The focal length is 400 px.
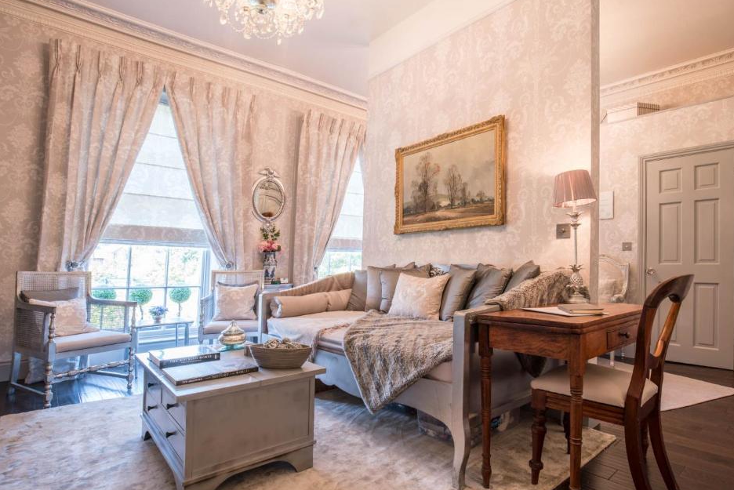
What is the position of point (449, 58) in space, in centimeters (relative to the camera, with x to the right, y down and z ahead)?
(78, -175, 381)

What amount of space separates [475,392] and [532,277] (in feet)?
3.32

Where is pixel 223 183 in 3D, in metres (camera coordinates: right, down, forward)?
(-1.74, -0.74, 4.99)

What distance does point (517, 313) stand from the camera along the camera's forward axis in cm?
200

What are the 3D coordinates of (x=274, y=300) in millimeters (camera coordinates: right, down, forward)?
(-846, 510, 3706)

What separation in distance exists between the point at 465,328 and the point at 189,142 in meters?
4.11

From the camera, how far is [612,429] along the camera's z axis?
103 inches

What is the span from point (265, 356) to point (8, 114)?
144 inches

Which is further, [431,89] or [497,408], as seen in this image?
[431,89]

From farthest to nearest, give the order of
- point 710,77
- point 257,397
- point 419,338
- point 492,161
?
point 710,77, point 492,161, point 419,338, point 257,397

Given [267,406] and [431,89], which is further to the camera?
[431,89]

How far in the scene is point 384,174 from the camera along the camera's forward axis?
14.6 feet

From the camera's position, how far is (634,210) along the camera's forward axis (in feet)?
16.0

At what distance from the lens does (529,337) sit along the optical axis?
182cm

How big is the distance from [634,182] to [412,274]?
338 centimetres

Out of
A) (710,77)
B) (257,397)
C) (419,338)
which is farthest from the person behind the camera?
(710,77)

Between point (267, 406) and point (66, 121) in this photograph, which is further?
point (66, 121)

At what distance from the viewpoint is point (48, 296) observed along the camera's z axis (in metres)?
3.56

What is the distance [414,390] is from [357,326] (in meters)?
0.71

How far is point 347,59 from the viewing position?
513 cm

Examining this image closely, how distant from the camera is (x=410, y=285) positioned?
10.8ft

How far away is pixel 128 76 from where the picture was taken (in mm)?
4347

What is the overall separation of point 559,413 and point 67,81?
516cm
